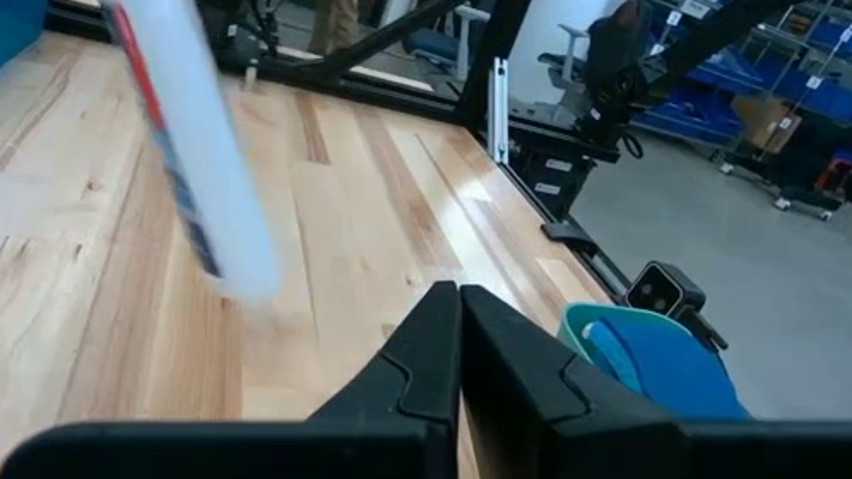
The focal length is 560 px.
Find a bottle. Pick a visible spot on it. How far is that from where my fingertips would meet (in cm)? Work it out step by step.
Where the fingertips would meet: at (463, 310), depth ≈ 11.0 cm
Bottle: at (182, 124), depth ≈ 21.8 cm
Forward = object depth − fingertip depth = 21.8 − 11.0 = 10.8 cm
Right of the fingertips ≈ -10.1 cm
Down from the fingertips ≈ -5.5 cm
Straight-line distance = √(forward² + right² + down²) = √(10.8² + (-10.1)² + (-5.5)²) = 15.8 cm
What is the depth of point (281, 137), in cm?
57.4
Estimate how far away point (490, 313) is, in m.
0.088
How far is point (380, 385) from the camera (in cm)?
6.5
